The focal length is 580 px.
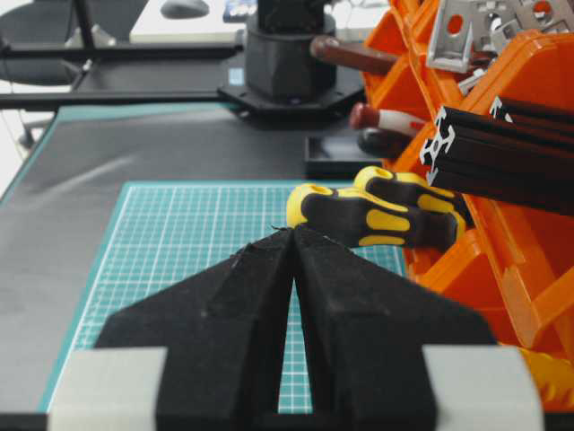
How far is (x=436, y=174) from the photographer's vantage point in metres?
0.179

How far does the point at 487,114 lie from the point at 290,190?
1.332 feet

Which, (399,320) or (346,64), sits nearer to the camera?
(399,320)

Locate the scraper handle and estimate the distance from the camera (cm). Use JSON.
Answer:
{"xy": [353, 55], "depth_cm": 45.6}

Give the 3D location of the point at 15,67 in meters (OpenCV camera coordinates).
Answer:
(-0.475, -0.277, 1.032)

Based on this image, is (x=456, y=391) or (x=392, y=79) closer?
(x=456, y=391)

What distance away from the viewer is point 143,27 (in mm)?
1046

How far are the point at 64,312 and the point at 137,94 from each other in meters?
0.356

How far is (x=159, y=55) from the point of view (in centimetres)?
86.4

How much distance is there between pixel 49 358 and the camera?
45.6 cm

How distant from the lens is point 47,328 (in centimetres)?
47.9

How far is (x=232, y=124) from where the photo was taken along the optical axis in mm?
713

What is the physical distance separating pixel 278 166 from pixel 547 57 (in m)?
0.457

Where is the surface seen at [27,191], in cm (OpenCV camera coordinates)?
(-27.2, -3.5, 61.9)

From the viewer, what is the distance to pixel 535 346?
0.155 meters

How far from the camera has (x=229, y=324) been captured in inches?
3.05

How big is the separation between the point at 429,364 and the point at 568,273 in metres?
0.096

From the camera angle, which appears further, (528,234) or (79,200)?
(79,200)
